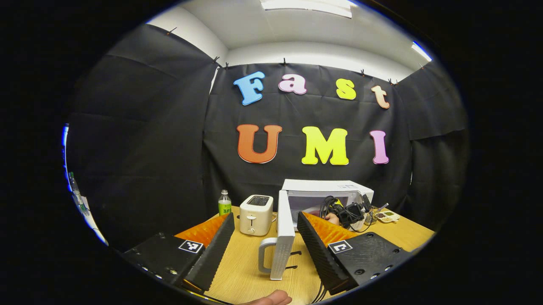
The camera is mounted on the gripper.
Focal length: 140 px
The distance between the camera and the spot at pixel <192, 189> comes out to 78.5 centimeters.
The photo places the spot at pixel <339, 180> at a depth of 82.1 centimeters.
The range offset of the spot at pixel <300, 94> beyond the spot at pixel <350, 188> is 41.4 centimeters.
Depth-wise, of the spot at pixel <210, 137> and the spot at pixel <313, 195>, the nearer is the spot at pixel <313, 195>.
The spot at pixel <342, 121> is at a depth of 86.9 centimeters.
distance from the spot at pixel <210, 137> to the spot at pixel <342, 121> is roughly 96.7 centimeters
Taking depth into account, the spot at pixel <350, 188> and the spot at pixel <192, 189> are 92.9 centimeters apart.
